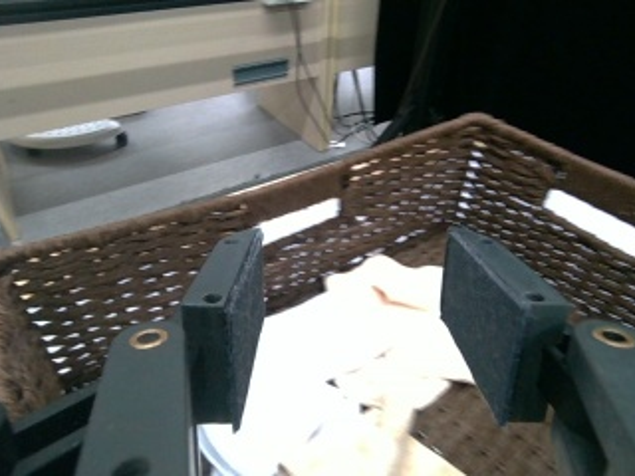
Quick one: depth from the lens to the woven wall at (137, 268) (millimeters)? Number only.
269
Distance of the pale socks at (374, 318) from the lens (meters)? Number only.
0.325
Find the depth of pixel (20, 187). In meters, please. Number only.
1.593
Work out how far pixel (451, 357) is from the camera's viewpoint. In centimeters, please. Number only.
30.6
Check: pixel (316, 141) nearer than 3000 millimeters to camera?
Yes
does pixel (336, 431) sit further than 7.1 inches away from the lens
Yes
